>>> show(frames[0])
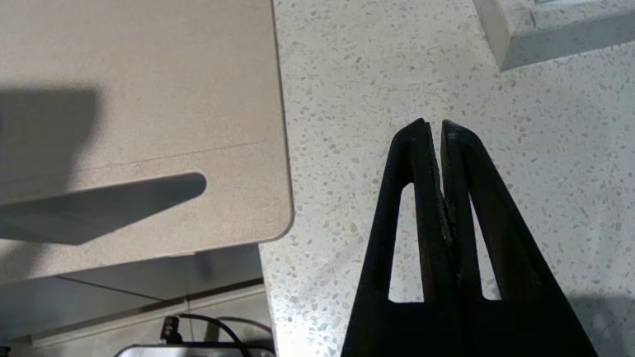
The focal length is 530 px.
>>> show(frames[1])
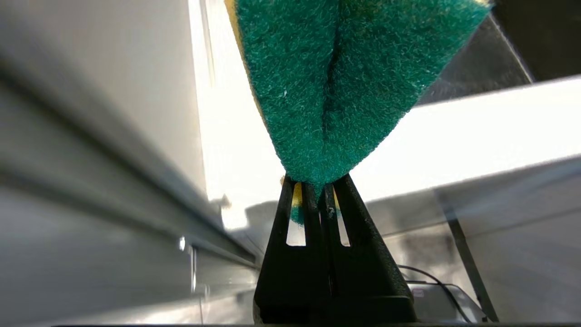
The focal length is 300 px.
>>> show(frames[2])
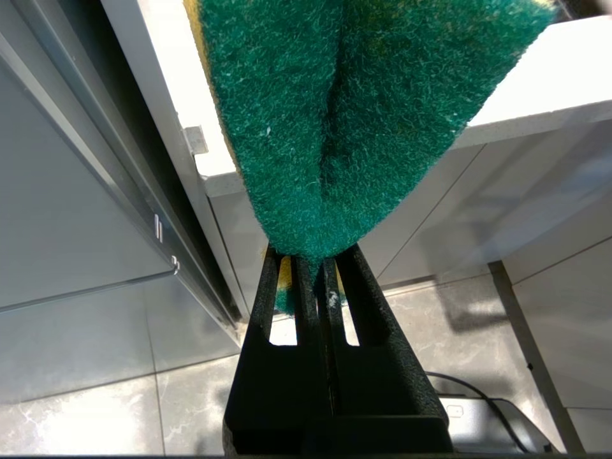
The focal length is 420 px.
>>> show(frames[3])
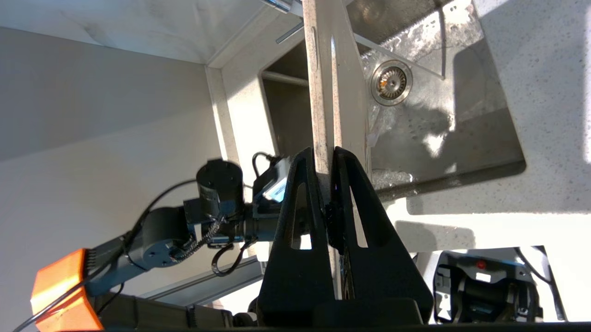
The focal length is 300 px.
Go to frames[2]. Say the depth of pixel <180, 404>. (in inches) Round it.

Roughly 40 inches from the viewpoint.

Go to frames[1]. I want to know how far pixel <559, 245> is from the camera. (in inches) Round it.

I'd say 27 inches.

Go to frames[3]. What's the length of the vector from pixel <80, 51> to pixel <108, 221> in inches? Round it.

About 17 inches apart.

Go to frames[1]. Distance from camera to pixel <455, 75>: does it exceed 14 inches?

Yes.

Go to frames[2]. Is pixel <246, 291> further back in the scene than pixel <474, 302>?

No.

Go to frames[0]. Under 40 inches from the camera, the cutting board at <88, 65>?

Yes.

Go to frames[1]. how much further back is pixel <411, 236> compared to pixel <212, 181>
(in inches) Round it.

My estimate is 28 inches.

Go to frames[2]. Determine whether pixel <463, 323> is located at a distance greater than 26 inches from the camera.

Yes.

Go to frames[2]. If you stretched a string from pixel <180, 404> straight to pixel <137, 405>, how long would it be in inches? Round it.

Roughly 4 inches in a straight line.

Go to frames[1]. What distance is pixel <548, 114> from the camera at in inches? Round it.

Close to 14 inches.

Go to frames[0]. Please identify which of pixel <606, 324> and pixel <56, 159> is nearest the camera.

It's pixel <606, 324>.

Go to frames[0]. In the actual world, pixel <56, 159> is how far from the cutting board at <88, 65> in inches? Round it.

Approximately 3 inches.

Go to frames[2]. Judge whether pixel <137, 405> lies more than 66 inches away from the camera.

No.

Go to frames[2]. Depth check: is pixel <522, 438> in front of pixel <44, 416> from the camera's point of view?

Yes.

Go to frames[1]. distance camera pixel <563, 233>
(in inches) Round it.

It's roughly 26 inches from the lens.

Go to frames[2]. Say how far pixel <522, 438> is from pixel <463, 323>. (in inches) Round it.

I get 11 inches.

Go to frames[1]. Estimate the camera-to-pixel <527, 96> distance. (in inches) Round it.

About 15 inches.

